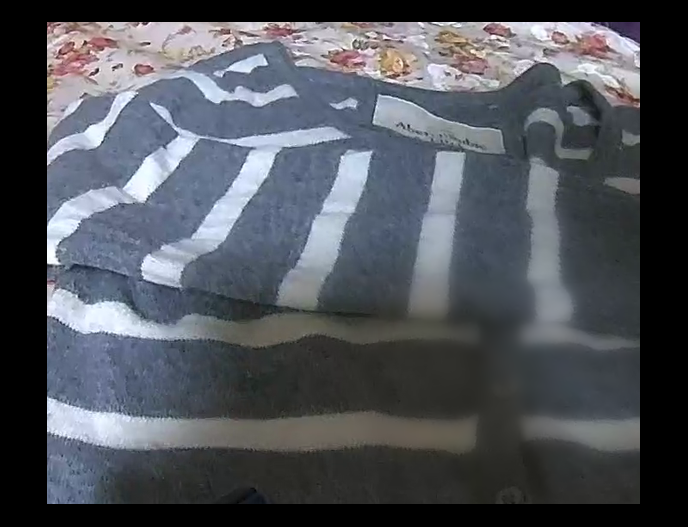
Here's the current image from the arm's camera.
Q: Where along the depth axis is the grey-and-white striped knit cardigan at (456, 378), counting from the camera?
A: About 18.8 centimeters
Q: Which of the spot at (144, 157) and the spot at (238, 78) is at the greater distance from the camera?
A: The spot at (238, 78)
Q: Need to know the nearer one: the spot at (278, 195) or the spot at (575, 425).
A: The spot at (575, 425)
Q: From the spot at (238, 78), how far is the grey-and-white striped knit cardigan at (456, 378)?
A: About 22.0 centimeters
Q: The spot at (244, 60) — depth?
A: About 35.0 centimeters
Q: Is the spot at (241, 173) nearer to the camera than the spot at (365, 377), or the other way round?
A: The spot at (365, 377)
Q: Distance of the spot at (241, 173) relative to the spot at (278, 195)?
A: About 2.2 centimeters
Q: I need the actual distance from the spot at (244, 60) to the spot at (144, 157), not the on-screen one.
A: About 11.5 centimeters
